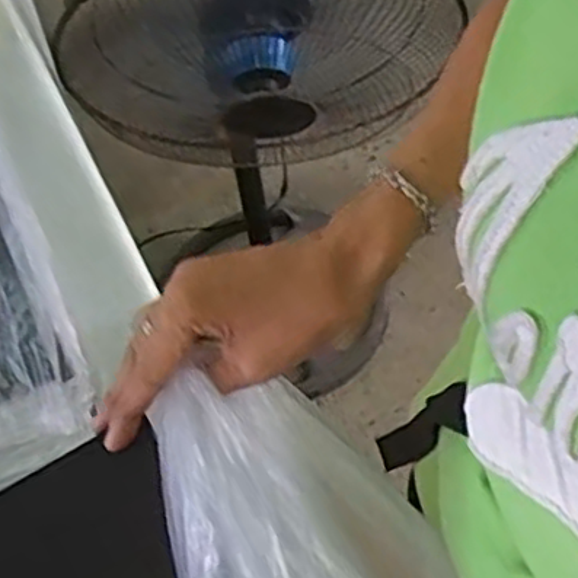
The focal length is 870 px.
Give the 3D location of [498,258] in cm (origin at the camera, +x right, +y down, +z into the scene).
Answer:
(5.9, -0.9, 24.5)

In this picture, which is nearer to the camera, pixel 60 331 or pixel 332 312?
pixel 332 312

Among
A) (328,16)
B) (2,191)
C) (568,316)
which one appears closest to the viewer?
(568,316)

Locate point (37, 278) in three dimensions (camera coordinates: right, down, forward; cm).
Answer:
(-15.8, -0.7, 54.7)

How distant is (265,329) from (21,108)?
38.8 cm

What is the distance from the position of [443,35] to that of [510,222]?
2.727 feet

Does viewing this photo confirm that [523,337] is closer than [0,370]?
Yes

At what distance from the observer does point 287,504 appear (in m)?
0.408

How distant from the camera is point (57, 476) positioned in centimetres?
45.6

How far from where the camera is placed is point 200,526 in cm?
36.6

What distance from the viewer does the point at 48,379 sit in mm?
489

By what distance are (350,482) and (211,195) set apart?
134.9cm

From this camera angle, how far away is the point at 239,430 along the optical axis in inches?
16.16

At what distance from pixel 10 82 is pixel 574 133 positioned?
59.2cm

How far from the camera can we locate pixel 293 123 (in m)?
0.909

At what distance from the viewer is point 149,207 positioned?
182.3cm

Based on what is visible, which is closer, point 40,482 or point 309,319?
point 309,319

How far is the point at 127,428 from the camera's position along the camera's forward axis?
41.9 centimetres

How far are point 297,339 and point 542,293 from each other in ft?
0.567

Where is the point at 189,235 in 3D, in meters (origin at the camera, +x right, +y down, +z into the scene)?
(-0.195, -0.106, 1.717)

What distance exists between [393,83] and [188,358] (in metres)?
0.711

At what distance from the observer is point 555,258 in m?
0.229

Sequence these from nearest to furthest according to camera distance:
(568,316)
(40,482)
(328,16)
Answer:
(568,316), (40,482), (328,16)
